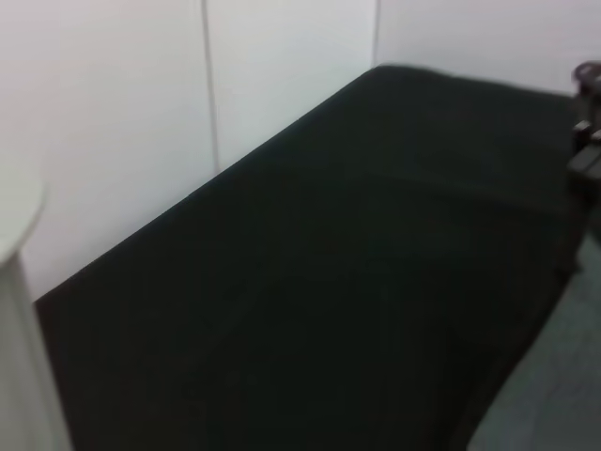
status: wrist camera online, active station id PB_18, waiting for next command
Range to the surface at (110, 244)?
About 0.445 m
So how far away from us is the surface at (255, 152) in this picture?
About 0.585 m
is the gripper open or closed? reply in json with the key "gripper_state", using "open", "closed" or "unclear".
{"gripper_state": "unclear"}
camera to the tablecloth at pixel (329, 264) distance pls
About 0.436 m
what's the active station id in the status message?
PB_18
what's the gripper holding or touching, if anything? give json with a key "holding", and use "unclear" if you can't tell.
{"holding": "unclear"}
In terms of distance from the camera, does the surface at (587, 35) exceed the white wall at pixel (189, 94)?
Yes
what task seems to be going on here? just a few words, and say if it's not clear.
not clear from this view
